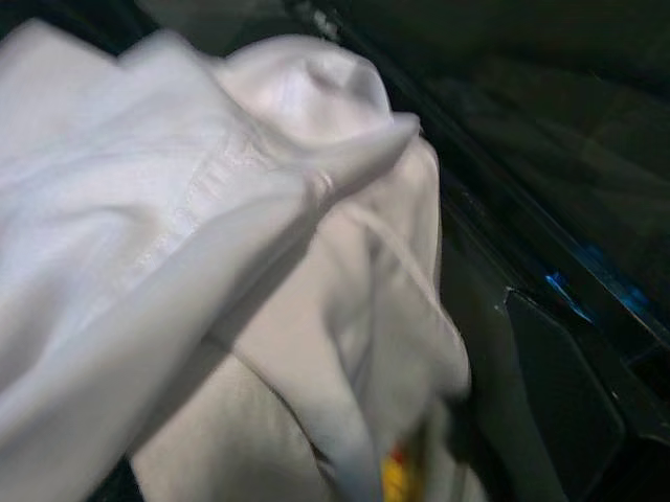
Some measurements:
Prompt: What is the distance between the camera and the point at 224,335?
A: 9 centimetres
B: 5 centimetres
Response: A

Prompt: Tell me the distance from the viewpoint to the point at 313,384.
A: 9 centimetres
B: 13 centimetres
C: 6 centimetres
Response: A

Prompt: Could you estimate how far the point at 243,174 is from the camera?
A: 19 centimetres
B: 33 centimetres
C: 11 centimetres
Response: C

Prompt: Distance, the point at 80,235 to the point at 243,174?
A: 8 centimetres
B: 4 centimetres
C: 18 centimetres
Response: B

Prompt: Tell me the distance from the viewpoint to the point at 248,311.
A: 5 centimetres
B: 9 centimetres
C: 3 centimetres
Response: B

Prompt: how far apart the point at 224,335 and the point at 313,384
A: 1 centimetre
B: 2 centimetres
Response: B

